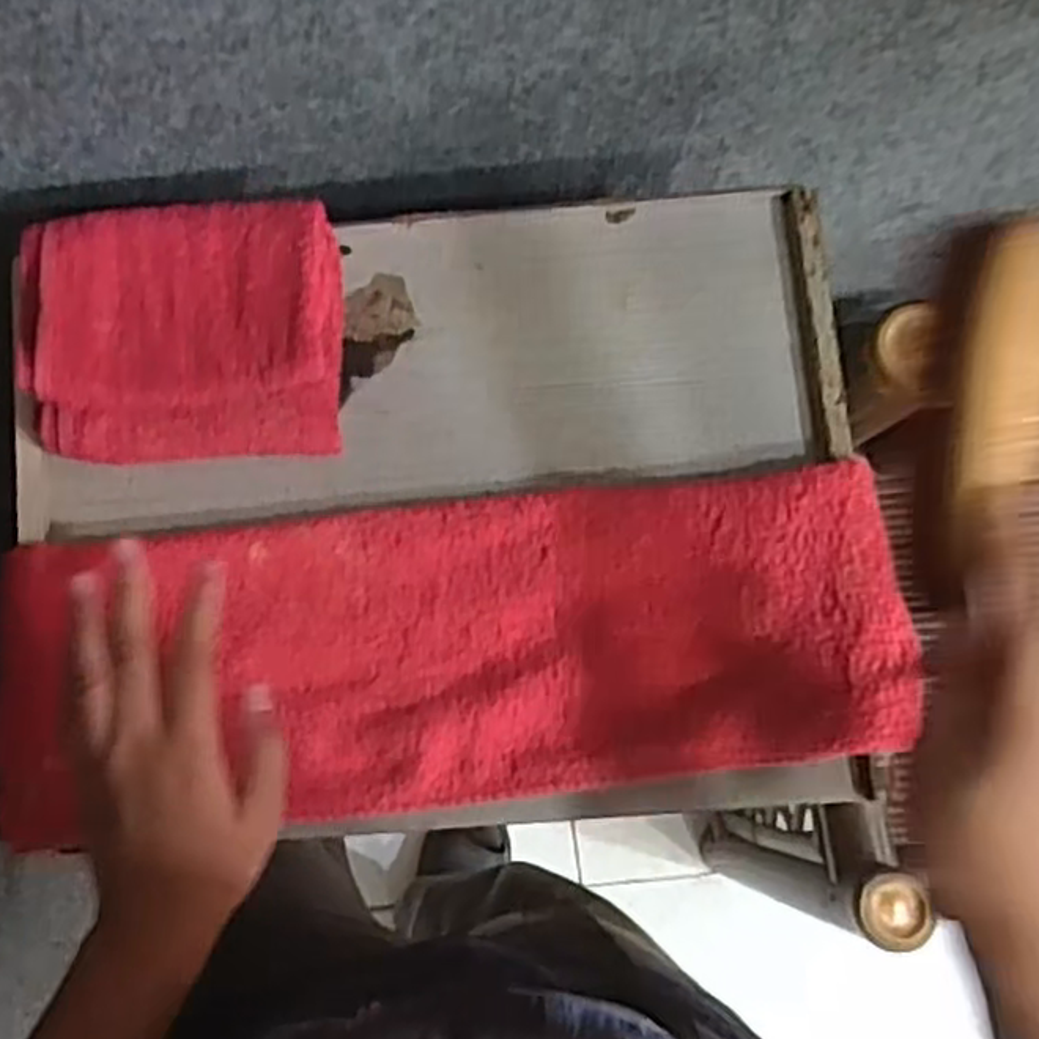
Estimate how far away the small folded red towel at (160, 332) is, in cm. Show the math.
Edges: (18, 332), (342, 332)
Actual size ≈ 15.5 cm
Apparent size = 342 − 18 = 324 px
Focal length ≈ 1020 px
Distance = focal length × actual size ÷ apparent size = 1020 × 15.5 ÷ 324 = 48.8 cm
